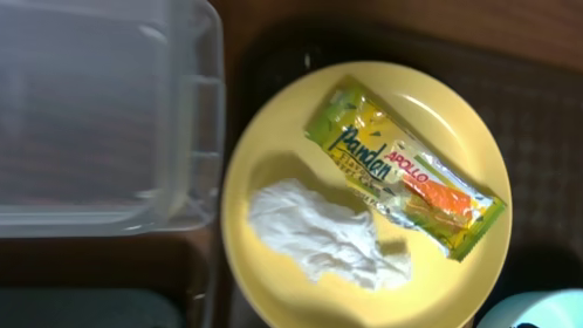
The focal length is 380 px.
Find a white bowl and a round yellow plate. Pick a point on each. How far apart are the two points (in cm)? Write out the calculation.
White bowl: at (578, 315), depth ~ 26.8 cm
Round yellow plate: at (357, 326), depth ~ 25.0 cm
Gap in the image plane ~ 15.8 cm
Depth gap = 26.8 - 25.0 = 1.8 cm
Straight-line distance = sqrt(gap in the image plane**2 + depth gap**2) = sqrt(15.8**2 + 1.8**2) = 15.9 cm
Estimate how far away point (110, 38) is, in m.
0.219
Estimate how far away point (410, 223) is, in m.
0.245
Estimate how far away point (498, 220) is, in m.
0.255
